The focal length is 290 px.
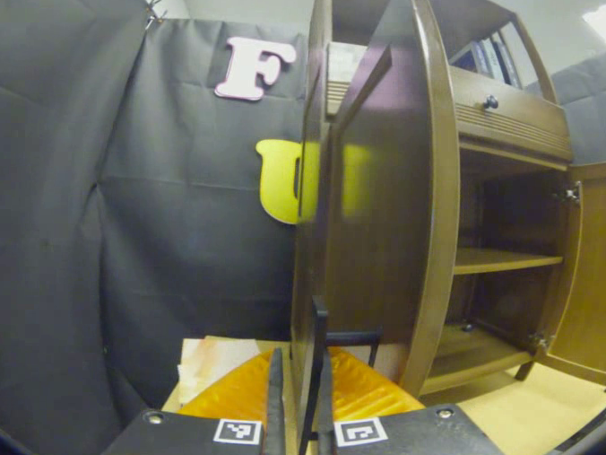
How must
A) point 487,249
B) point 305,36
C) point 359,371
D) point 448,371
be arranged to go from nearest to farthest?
point 359,371 → point 448,371 → point 487,249 → point 305,36

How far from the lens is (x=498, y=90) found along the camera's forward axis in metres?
0.404

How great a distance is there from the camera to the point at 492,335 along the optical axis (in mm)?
666

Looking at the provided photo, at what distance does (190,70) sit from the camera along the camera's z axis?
2.846ft

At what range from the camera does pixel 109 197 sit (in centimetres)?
74.1

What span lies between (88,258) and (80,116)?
448mm

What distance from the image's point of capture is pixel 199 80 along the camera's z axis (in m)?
0.885

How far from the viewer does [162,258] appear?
0.826 meters

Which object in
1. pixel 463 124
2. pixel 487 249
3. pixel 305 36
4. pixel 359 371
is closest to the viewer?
pixel 359 371

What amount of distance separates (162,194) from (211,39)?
76.5 centimetres

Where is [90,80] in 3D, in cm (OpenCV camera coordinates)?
(-63.0, -47.4, 55.9)

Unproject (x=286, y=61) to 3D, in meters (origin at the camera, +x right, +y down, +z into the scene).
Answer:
(-0.066, -0.757, 0.974)

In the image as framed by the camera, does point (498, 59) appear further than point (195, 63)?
No

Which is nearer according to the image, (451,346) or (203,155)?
(451,346)

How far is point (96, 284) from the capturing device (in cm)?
63.4

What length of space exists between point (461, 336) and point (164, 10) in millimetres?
1912

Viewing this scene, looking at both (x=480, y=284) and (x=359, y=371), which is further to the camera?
(x=480, y=284)

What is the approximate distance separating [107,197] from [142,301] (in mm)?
391

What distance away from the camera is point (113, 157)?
0.741 m

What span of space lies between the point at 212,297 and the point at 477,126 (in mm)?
895

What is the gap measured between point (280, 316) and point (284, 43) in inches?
48.13

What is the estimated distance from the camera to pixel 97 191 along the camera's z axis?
67.9 cm

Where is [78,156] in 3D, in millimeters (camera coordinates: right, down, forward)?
(-603, -199, 569)
